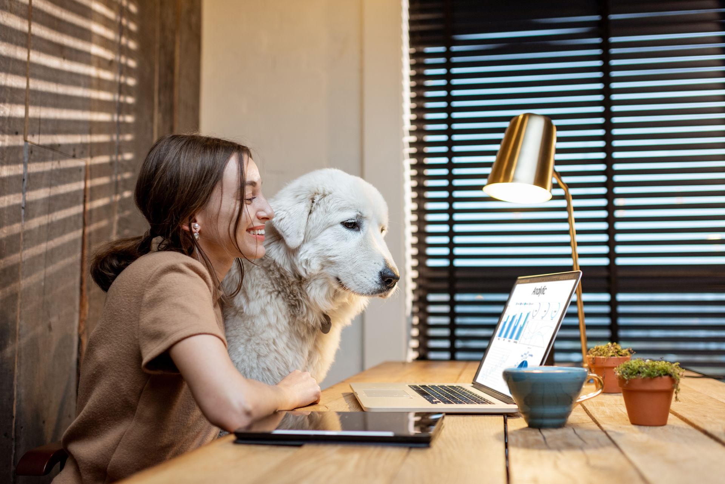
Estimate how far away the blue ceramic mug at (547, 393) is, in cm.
88.9
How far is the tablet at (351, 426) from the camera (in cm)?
80.1
